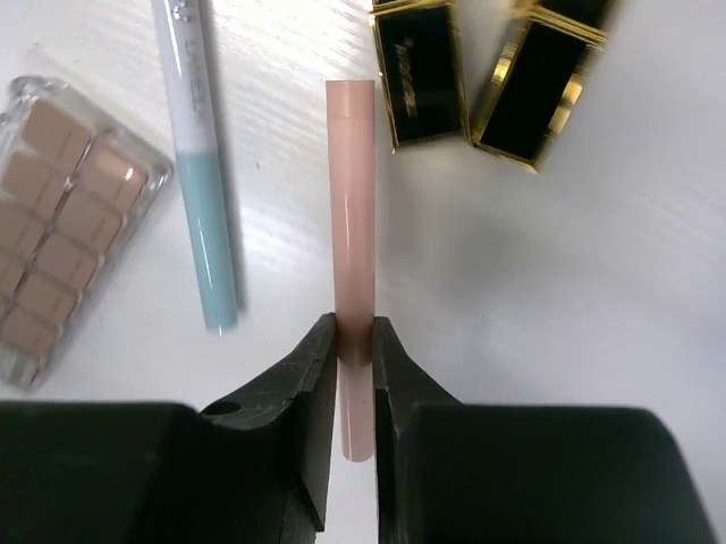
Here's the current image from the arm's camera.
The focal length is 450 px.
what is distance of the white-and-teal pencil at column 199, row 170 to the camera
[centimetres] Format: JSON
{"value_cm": 15.4}

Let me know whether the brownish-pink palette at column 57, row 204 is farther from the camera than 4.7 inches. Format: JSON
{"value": true}

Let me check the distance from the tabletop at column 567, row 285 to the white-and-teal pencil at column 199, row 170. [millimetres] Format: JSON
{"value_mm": 144}

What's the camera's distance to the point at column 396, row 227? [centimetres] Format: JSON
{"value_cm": 16.6}

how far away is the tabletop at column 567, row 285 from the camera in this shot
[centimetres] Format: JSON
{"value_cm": 17.4}

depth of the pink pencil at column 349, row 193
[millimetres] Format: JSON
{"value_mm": 119}

